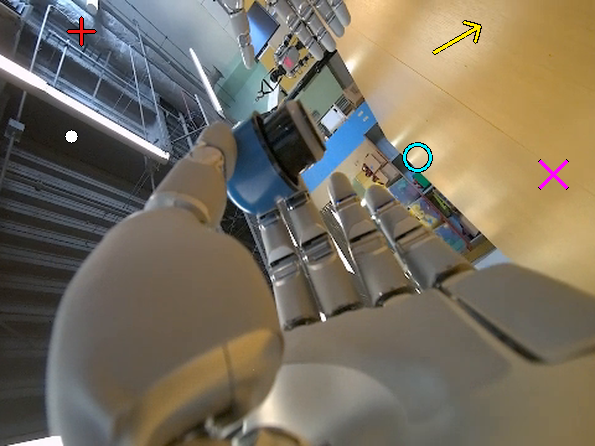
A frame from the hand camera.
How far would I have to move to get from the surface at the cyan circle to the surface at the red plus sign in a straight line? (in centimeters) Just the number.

429.2

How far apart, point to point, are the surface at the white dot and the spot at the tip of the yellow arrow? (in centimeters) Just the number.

347.3

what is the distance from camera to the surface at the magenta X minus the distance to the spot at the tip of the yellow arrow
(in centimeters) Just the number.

8.5

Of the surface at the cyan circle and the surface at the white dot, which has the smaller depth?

surface at the cyan circle

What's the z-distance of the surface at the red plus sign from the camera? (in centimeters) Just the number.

331.0

